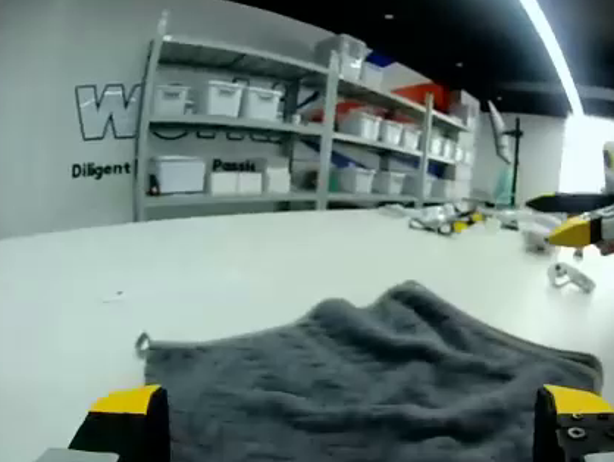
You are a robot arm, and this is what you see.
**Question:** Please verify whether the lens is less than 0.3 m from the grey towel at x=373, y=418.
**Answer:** yes

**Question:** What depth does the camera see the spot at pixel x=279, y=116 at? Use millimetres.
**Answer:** Around 3007 mm.

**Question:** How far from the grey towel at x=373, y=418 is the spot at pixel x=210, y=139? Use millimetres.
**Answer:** I'd say 2806 mm.

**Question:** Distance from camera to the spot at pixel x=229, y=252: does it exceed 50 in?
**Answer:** no

